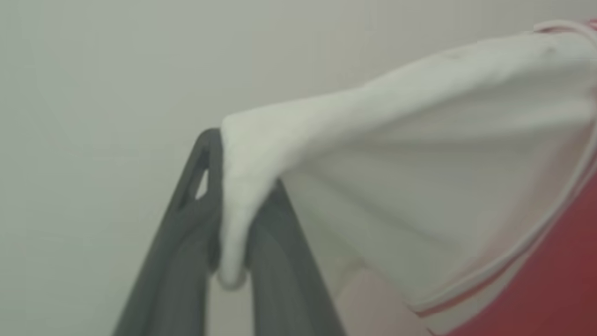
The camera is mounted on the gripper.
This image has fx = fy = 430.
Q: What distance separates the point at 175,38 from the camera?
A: About 26.2 centimetres.
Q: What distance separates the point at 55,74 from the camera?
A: About 25.8 centimetres.
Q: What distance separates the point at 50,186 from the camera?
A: About 28.2 centimetres.
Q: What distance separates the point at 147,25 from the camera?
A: About 25.7 centimetres.
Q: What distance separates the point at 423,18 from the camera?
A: About 28.0 centimetres.
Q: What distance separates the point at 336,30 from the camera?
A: About 27.4 centimetres.
